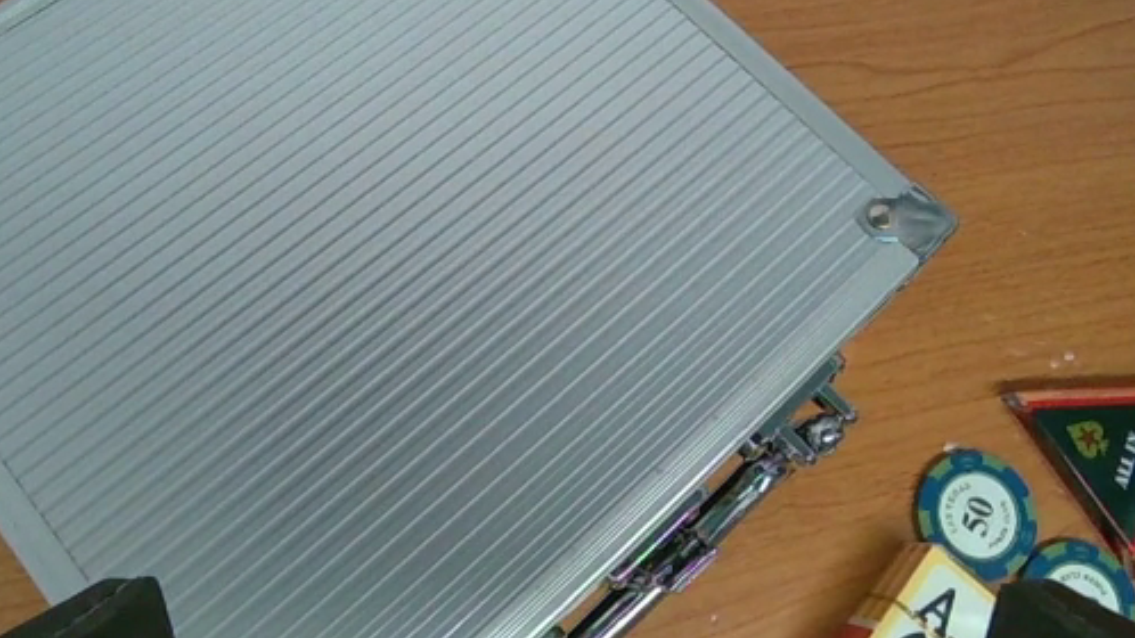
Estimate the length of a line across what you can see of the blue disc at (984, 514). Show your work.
Physical size ≈ 4.0 cm
Endpoints: (925, 473), (1030, 546)
Size in the image = √((1030 − 925)² + (546 − 473)²) = 128 px
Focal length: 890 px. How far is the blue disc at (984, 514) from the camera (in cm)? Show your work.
Depth = focal length × physical size ÷ size in the image = 890 × 4.0 ÷ 128 = 27.8 cm
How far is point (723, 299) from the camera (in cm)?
20.1
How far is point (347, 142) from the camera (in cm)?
21.0
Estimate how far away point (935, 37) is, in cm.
32.5
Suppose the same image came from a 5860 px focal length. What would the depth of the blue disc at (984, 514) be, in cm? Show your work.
Depth = focal length × physical size ÷ size in the image = 5860 × 4.0 ÷ 128 = 183.1 cm
